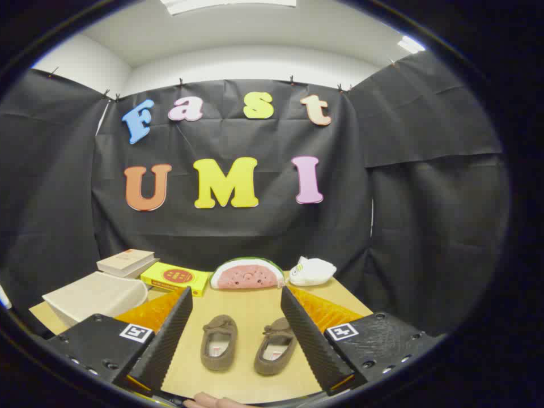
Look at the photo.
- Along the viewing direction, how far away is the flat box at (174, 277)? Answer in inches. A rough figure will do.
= 24
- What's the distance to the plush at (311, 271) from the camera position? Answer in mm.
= 679
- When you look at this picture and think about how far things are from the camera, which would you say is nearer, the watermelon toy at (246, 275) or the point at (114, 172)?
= watermelon toy at (246, 275)
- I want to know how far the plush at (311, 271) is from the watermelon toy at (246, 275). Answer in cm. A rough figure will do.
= 26
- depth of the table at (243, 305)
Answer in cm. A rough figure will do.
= 55
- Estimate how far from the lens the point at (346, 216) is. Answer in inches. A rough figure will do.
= 42
